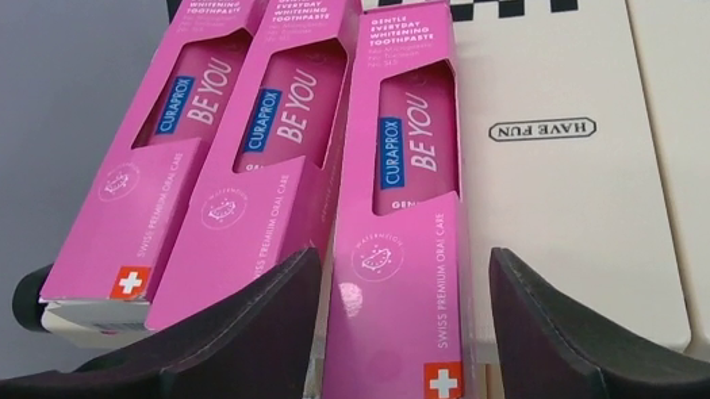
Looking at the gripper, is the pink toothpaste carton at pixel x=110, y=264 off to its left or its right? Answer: Left
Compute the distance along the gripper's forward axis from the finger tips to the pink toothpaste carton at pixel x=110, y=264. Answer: ~0.006 m
